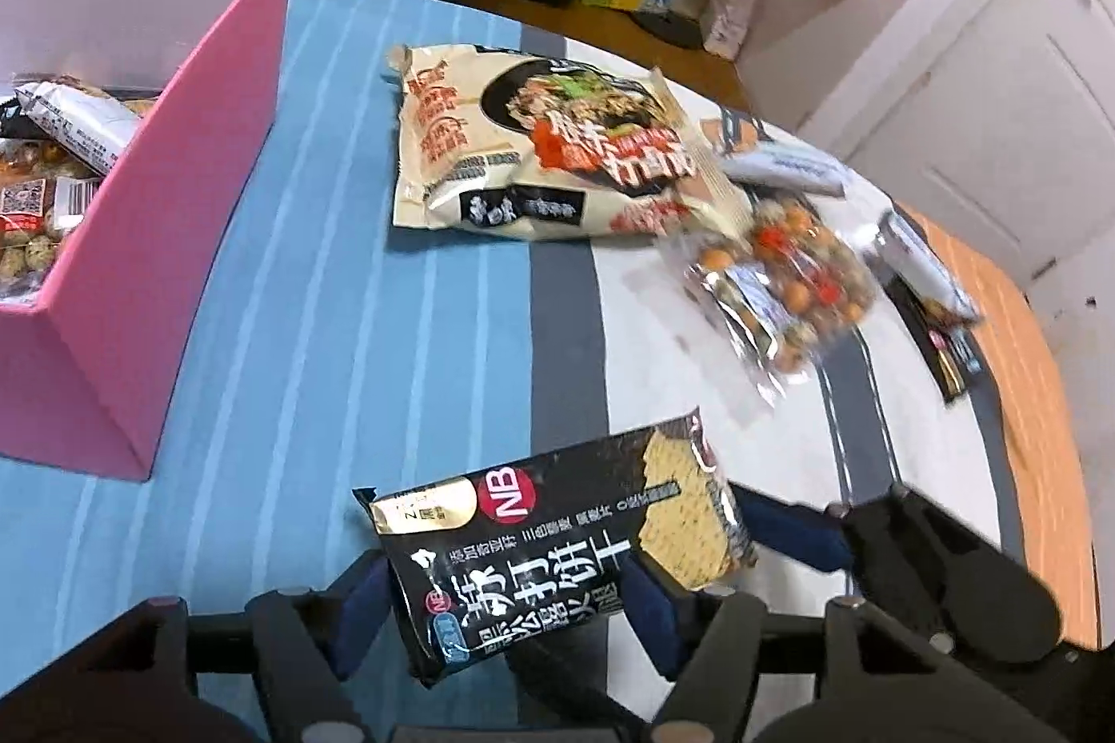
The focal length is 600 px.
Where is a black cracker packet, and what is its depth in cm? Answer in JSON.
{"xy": [506, 553], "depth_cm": 16.1}
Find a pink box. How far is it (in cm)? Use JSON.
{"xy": [66, 380], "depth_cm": 11.8}
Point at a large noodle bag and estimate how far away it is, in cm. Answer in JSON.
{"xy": [520, 145], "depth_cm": 24.4}
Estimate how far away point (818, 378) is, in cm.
28.4
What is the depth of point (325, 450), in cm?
21.0
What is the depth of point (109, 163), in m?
0.19
